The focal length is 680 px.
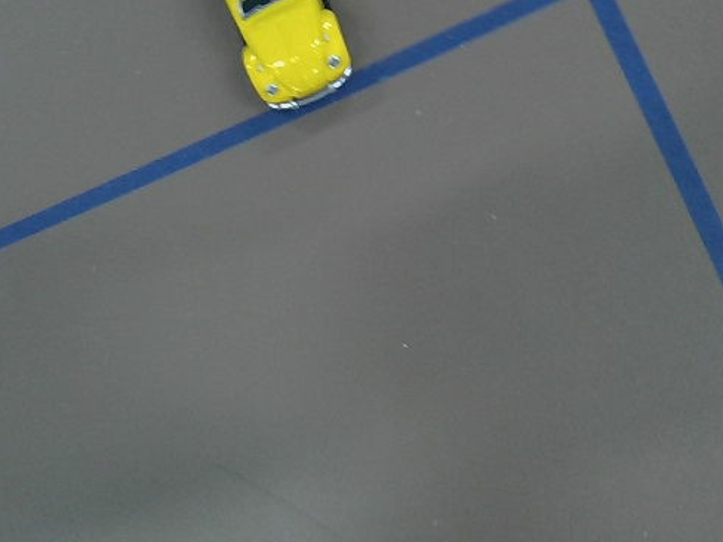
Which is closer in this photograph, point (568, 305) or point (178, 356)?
point (568, 305)

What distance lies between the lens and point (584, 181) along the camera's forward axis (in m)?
0.307

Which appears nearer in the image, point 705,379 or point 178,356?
point 705,379

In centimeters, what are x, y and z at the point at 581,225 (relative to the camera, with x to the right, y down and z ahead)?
(9.7, -2.0, 30.6)

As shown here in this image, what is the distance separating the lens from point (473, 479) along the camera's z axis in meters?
0.304

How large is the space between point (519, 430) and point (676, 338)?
7.6 cm

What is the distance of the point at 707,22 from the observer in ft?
1.000

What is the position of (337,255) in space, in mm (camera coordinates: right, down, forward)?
(-12, -7, 323)

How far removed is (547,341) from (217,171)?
176 millimetres

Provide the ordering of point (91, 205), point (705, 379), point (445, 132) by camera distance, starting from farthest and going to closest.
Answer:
point (91, 205) > point (445, 132) > point (705, 379)

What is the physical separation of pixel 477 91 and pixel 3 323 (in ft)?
0.878

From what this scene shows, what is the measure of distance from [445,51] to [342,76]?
50 mm

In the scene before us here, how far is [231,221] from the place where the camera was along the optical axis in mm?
334

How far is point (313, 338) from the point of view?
0.322 metres

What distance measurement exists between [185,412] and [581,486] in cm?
18.4

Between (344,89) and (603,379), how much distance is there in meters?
0.178

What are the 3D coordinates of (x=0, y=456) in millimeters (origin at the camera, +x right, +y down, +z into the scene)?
(-187, 96, 345)

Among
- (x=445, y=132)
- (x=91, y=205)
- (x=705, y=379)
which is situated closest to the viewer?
(x=705, y=379)

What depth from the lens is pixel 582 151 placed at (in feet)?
1.012

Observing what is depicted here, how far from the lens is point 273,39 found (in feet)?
1.000

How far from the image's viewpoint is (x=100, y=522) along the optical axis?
33.2 centimetres

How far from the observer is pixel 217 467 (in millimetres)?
324
